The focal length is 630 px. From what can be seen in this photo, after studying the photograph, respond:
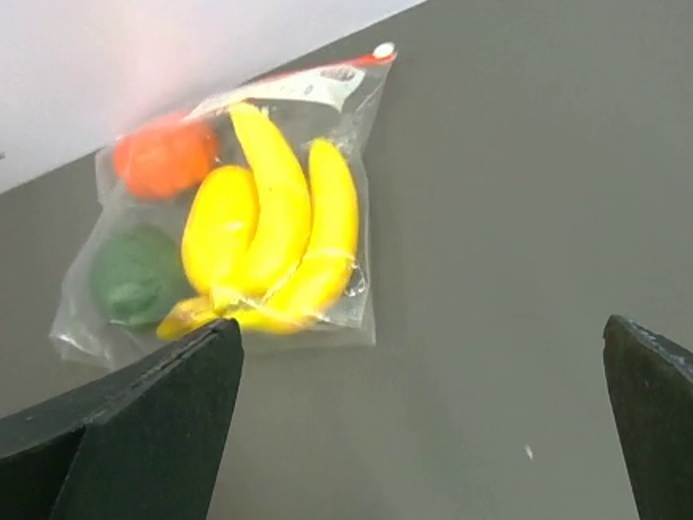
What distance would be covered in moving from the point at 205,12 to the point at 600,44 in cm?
33.1

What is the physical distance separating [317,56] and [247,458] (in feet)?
1.17

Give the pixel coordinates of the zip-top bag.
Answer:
[224, 244]

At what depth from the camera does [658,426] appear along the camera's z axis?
0.11 meters

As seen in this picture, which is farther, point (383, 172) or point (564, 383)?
point (383, 172)

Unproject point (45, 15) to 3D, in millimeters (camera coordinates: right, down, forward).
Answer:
(-220, -181, 481)

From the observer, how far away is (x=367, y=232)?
486mm

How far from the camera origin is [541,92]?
1.654ft

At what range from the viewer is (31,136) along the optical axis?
567mm

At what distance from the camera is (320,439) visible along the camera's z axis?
434 mm

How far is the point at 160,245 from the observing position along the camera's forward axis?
48.3 centimetres

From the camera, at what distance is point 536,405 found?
0.41 meters

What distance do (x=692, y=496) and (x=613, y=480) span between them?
31.8cm

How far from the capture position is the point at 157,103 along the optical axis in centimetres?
58.2

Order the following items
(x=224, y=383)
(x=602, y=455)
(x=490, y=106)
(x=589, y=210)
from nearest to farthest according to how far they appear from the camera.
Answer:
1. (x=224, y=383)
2. (x=602, y=455)
3. (x=589, y=210)
4. (x=490, y=106)

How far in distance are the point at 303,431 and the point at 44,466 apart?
14.70 inches

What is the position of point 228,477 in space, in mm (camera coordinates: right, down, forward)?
(-80, 149, 440)

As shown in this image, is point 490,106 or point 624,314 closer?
point 624,314
